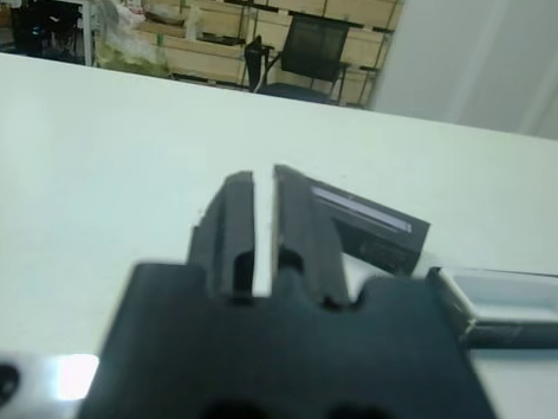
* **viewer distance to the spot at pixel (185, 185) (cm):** 33
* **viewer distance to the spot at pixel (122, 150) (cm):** 37
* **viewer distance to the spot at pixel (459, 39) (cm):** 255
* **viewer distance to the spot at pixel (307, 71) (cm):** 265
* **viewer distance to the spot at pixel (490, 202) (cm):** 42
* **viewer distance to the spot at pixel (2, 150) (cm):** 33
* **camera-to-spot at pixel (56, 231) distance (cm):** 24
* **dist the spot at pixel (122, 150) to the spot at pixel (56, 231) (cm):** 15
